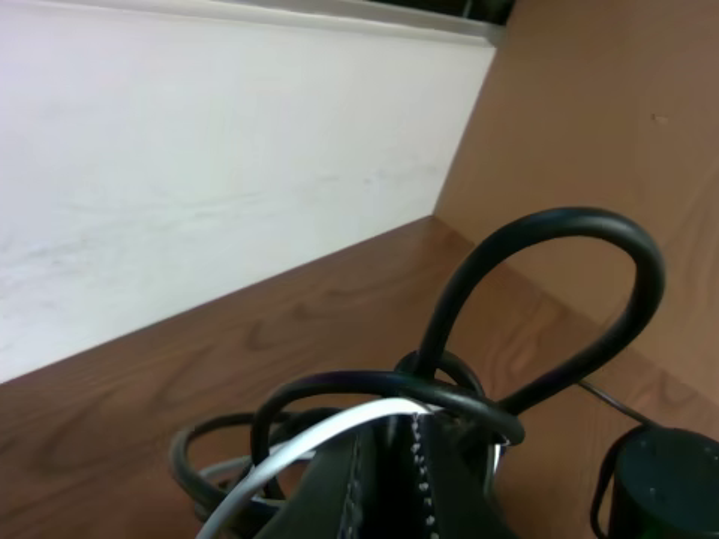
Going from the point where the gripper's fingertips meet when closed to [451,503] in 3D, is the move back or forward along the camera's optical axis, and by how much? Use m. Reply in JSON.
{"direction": "back", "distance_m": 0.033}

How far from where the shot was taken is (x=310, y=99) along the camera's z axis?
587mm

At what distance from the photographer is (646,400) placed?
75.5 cm

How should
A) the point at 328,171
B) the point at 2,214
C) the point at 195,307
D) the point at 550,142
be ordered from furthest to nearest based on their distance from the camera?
the point at 550,142 > the point at 328,171 > the point at 195,307 > the point at 2,214

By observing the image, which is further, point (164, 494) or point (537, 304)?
point (537, 304)

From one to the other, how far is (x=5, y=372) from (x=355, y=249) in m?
0.522

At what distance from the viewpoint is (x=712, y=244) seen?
0.731 m

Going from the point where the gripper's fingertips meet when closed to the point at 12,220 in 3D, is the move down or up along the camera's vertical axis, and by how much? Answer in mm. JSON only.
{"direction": "up", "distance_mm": 74}

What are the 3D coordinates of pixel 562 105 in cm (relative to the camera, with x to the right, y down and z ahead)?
(34.8, -28.2, 81.1)

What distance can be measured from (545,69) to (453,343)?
49.4cm

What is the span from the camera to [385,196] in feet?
2.822

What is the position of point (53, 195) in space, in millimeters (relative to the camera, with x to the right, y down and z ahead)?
(-258, -63, 425)

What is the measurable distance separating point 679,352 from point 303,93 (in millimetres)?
756

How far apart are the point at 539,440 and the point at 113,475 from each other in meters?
0.493

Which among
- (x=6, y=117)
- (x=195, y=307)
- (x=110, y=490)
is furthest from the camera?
(x=195, y=307)

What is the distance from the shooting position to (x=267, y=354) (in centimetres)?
61.5

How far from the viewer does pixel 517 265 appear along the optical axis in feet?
3.158

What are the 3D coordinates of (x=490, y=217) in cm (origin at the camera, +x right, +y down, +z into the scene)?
(26.5, -10.4, 96.9)

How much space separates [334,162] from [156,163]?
0.895 feet

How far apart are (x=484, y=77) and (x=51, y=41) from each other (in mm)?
717

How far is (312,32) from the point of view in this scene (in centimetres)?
53.1

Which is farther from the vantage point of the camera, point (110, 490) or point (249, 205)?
point (249, 205)

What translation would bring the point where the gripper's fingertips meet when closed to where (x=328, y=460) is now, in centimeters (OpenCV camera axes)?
(-1.0, -0.5, -2.1)

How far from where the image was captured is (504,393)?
2.221 feet

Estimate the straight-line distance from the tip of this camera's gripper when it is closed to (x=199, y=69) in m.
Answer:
0.450

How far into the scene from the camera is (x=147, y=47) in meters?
0.412

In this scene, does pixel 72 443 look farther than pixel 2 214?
Yes
